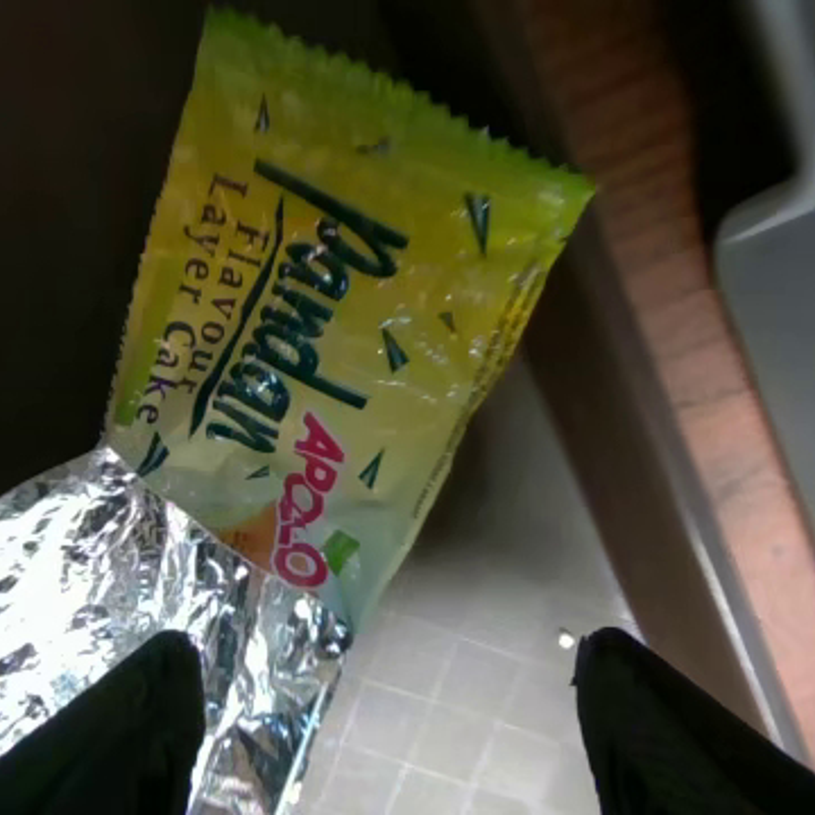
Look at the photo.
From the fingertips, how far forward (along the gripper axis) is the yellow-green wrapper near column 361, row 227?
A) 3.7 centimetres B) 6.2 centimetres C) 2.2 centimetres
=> C
